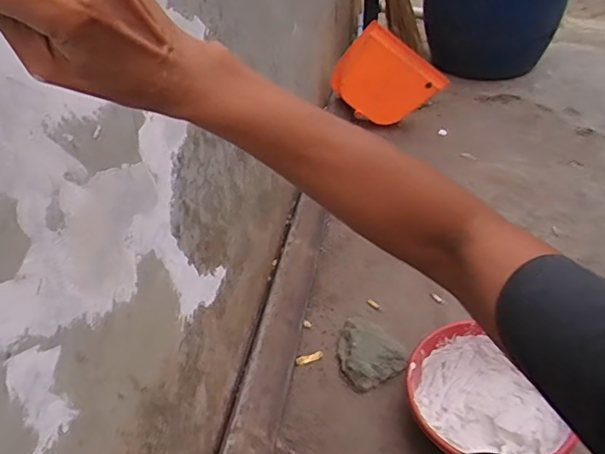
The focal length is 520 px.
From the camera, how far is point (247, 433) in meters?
0.79

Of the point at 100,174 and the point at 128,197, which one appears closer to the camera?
the point at 100,174

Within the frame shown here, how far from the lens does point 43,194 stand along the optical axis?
373mm

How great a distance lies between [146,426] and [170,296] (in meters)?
0.14

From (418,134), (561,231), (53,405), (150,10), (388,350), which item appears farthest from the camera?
(418,134)

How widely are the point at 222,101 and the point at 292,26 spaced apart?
0.88 m

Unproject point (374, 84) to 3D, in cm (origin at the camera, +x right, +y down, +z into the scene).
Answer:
(20.9, -41.7, 150.5)

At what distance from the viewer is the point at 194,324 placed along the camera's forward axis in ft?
2.19

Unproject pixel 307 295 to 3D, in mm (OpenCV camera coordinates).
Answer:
(11, 140, 1059)

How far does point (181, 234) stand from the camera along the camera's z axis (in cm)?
60.9

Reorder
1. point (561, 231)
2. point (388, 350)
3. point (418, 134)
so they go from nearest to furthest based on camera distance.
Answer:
point (388, 350), point (561, 231), point (418, 134)

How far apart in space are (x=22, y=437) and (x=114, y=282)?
0.481ft

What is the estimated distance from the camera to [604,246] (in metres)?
1.20

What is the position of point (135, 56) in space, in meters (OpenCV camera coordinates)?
(-0.081, -0.082, 0.253)

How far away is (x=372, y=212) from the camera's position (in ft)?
1.15

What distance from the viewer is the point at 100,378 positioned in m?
0.46

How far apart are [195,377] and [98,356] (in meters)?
0.25

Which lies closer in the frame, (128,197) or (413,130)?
(128,197)

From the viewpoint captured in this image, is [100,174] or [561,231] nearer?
[100,174]

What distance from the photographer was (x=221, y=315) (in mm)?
773

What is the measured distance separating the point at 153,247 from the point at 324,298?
0.61 metres

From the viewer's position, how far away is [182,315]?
2.065 ft

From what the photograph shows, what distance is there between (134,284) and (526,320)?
1.193 ft
